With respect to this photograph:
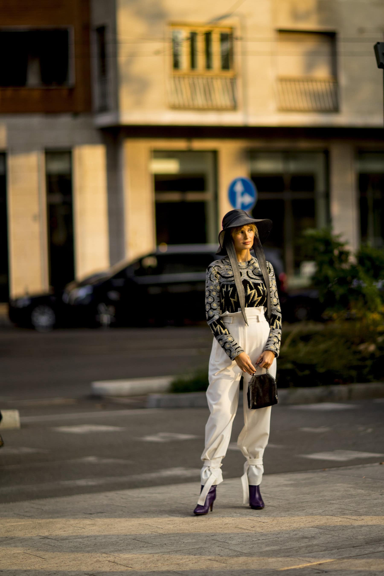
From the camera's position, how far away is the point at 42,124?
28703 mm

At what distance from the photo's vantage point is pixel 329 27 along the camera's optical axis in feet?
98.8

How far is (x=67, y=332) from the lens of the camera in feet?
73.4

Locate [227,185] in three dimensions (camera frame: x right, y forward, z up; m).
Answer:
(1.12, 30.00, 3.21)

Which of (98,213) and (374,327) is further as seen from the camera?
(98,213)

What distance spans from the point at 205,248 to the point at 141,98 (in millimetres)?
5793

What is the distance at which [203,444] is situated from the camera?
871 cm

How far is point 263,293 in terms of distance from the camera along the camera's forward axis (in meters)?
5.88

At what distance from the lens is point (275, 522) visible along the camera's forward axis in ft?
17.8

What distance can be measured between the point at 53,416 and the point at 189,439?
2.46m

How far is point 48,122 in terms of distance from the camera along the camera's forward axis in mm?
28750

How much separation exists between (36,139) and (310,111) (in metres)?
8.44

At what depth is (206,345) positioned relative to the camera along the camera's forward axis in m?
13.0

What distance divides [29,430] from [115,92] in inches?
765

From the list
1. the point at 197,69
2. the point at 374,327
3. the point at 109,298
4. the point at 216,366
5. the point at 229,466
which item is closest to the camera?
the point at 216,366

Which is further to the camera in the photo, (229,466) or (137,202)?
(137,202)

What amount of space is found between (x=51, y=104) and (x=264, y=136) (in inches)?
265

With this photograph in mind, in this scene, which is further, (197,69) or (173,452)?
(197,69)

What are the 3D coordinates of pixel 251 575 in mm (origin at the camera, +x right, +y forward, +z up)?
(273, 4398, -1314)

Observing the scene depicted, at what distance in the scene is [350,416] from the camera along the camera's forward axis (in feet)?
32.6

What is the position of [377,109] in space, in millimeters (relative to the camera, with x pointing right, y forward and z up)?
(5857, 30375, 5642)

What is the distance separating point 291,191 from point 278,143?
1.61 m

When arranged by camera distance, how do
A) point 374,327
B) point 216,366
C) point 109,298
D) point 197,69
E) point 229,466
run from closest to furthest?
point 216,366 < point 229,466 < point 374,327 < point 109,298 < point 197,69
